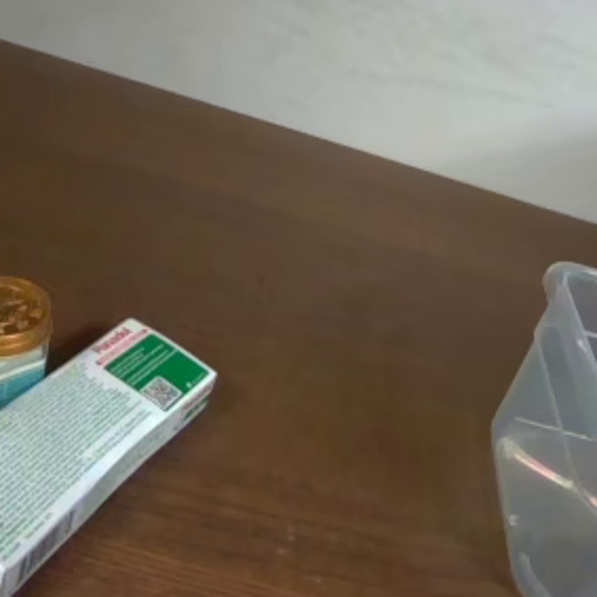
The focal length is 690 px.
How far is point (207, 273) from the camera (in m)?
0.414
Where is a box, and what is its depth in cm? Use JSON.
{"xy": [60, 448], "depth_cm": 24.8}
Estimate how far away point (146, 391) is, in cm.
28.3
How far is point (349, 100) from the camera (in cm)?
62.4
